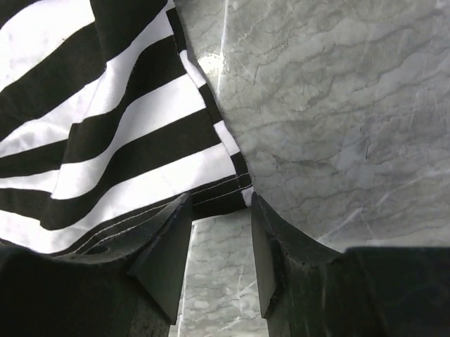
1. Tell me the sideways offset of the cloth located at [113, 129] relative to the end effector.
Left: 5.3 cm
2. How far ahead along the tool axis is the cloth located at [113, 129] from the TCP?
2.1 cm
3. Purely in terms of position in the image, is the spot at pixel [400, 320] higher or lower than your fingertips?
Lower
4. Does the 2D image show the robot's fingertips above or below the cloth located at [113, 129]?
Below
